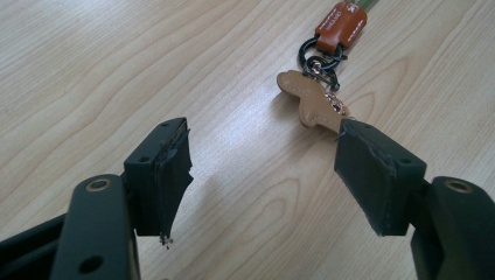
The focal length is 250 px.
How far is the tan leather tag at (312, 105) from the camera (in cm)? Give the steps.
Physical size ~ 4.4 cm
Edge pixels: (285, 72), (335, 132)
Size in pixels = sqrt((335 - 285)**2 + (132 - 72)**2) = 78 px
Depth = focal length * physical size / size in pixels = 250 * 4.4 / 78 = 14.1 cm
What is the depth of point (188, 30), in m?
0.18
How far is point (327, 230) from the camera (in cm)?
13.4
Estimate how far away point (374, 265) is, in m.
0.13
